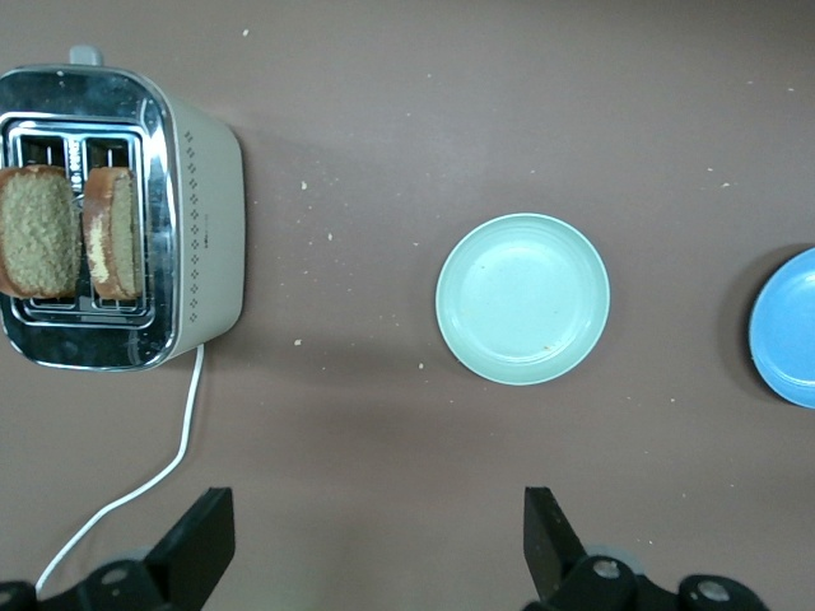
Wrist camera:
the toaster distance from fingertips: 397mm
left or right from the gripper to the bread slice near [41, 247]: Left
the bread slice near [41, 247] vertical offset from gripper line, gripper frame: 93mm up
fingertip plane to the bread slice near [41, 247]: 236mm
